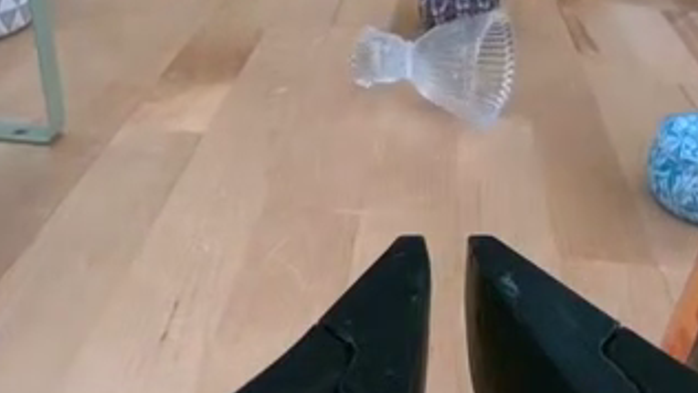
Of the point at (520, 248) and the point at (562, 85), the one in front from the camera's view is the point at (520, 248).
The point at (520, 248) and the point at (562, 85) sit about 19.6 centimeters from each other.
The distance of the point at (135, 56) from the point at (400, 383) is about 46.8 centimeters.
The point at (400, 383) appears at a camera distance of 6.4 centimeters.
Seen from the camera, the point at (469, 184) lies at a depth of 38.6 centimeters.
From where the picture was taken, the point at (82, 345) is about 28.2 centimeters away.
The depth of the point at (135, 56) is 49.2 centimeters.
